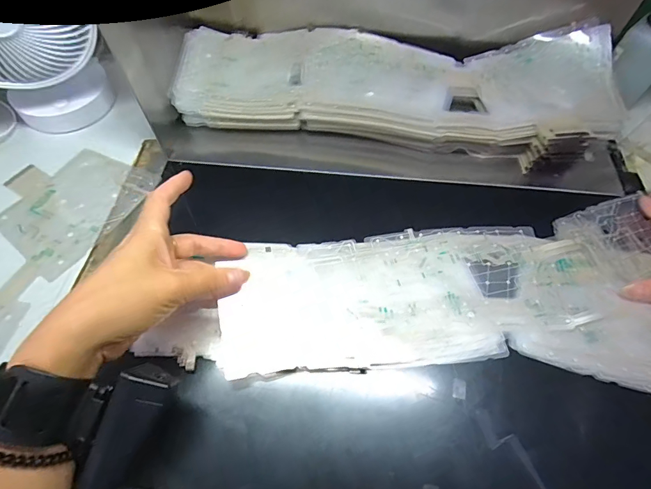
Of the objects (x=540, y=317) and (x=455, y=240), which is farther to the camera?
(x=455, y=240)

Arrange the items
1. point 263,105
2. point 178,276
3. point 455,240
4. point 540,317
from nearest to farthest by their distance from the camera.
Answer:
point 178,276, point 540,317, point 455,240, point 263,105

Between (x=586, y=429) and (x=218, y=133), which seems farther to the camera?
(x=218, y=133)

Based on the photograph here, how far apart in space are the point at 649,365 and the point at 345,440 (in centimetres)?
24.1

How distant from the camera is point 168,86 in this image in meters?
0.393

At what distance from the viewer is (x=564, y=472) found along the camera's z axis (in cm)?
26.3

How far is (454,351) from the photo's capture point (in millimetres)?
303

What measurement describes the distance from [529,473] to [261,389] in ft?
0.638

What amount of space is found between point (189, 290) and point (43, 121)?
31.8 centimetres

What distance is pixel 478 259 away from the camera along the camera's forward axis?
0.343m

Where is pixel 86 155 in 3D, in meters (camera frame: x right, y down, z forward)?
(-0.254, -0.095, 0.405)

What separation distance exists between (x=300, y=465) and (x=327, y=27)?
43.9 centimetres

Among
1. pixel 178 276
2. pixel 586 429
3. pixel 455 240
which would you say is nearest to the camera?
pixel 178 276

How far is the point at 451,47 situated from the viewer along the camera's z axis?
1.456ft

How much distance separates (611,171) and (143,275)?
455 millimetres

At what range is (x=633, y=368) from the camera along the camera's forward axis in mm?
295

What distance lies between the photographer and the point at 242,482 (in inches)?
10.16

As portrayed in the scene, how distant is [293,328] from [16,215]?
29.2 cm

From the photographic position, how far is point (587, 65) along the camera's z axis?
0.406 meters

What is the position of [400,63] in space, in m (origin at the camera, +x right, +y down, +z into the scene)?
(0.082, -0.200, 0.422)

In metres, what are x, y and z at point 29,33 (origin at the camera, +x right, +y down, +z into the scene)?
(-0.262, -0.187, 0.339)

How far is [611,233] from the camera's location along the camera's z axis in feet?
1.179
